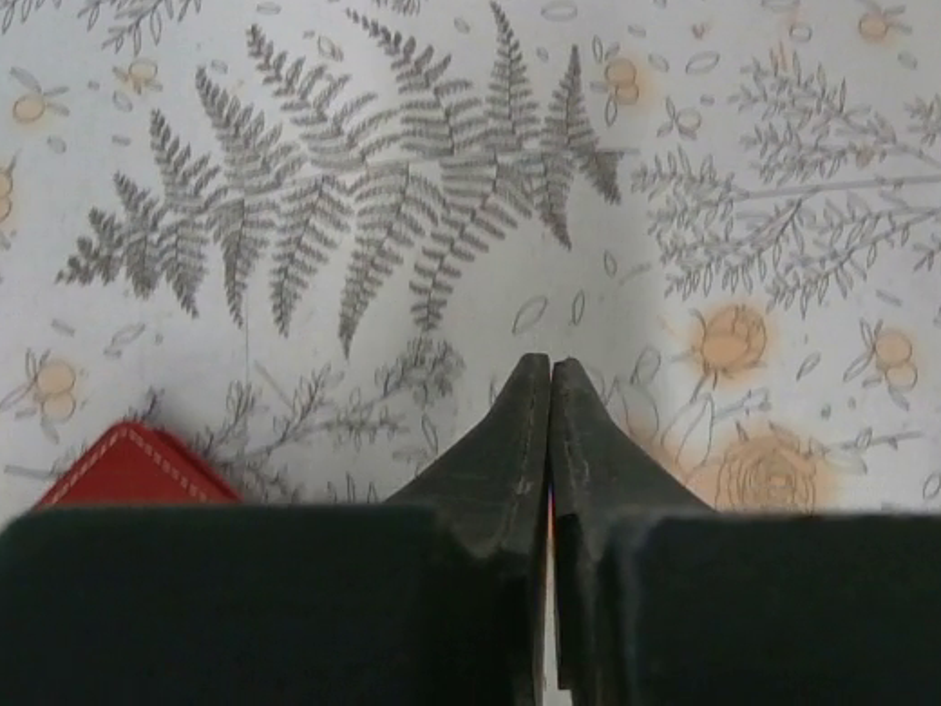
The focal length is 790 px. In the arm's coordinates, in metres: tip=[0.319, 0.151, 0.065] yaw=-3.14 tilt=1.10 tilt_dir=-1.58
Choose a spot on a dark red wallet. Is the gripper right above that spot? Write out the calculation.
Dark red wallet: at (134, 469)
Spot straight below the gripper: (552, 401)
Offset right in the image ≈ -0.100 m
Offset up in the image ≈ -0.018 m
Image right, in the arm's axes = (cos(yaw), sin(yaw)) = (cos(-3.14), sin(-3.14)) = (-1.000, -0.002)
Image up, in the arm's axes = (-sin(yaw), cos(yaw)) = (0.002, -1.000)
Move = offset right · image right + offset up · image up = -0.100 · (-1.000, -0.002) + (-0.018) · (0.002, -1.000) = (0.100, 0.018) m
Target = tip + move = (0.319, 0.151) + (0.100, 0.018) = (0.419, 0.169) m
Distance to move = √(0.100² + 0.018²) = 0.102 m
Lined up (within 0.02 m)? 0.102 ≥ 0.02, so no
